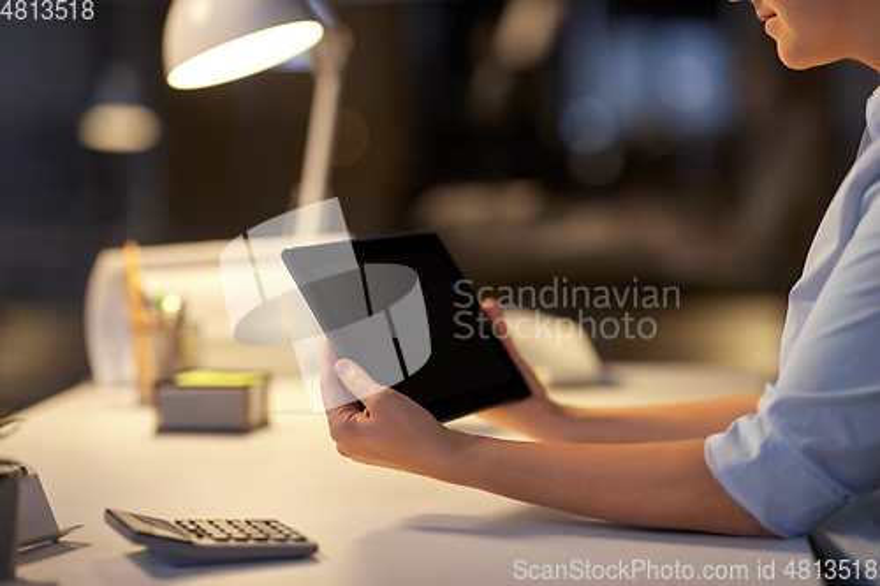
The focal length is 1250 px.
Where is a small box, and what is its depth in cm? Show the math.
Location: (213, 402)
Opposite edges: (157, 405), (266, 398)
Size in pixels = √((266 − 157)² + (405 − 398)²) = 109 px
Real size ≈ 11.0 cm
Depth = focal length × real size / size in pixels = 1250 × 11.0 / 109 = 126.1 cm
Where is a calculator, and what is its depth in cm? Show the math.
Location: (212, 539)
Opposite edges: (104, 520), (317, 548)
Size in pixels = √((317 − 104)² + (548 − 520)²) = 215 px
Real size ≈ 15.0 cm
Depth = focal length × real size / size in pixels = 1250 × 15.0 / 215 = 87.2 cm
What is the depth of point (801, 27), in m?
0.953
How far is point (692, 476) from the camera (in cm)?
91.3
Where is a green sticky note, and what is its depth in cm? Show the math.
Location: (217, 379)
Opposite edges: (175, 379), (264, 379)
Size in pixels = 264 − 175 = 89 px
Real size ≈ 9.3 cm
Depth = focal length × real size / size in pixels = 1250 × 9.3 / 89 = 130.6 cm
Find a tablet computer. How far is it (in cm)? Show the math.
Location: (446, 312)
Opposite edges: (301, 247), (520, 398)
Size in pixels = √((520 − 301)² + (398 − 247)²) = 266 px
Real size ≈ 22.8 cm
Depth = focal length × real size / size in pixels = 1250 × 22.8 / 266 = 107.1 cm
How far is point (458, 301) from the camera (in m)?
1.122
